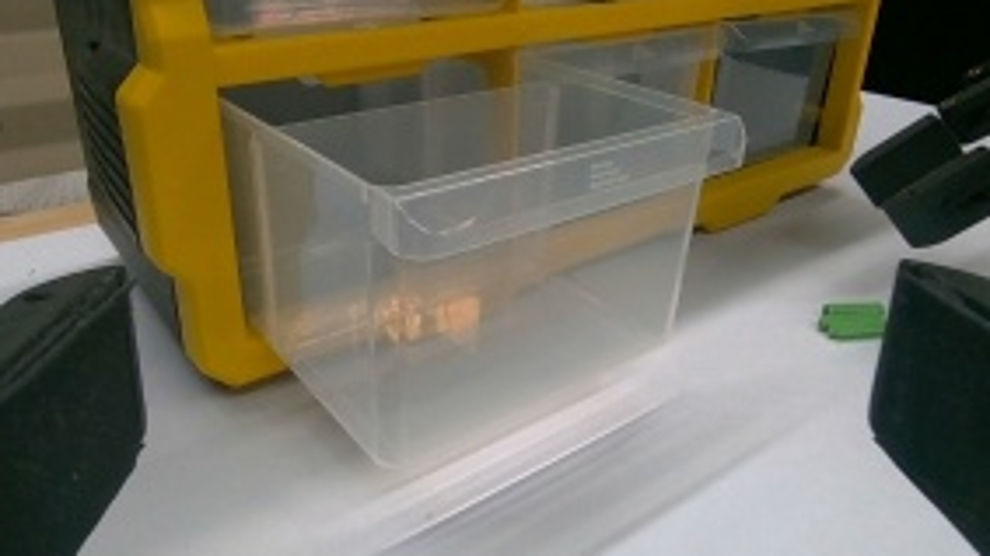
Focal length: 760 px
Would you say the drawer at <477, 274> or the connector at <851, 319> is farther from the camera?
the connector

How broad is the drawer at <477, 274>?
5.4 inches wide.

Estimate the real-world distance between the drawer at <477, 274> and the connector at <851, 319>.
Around 7.7 inches.

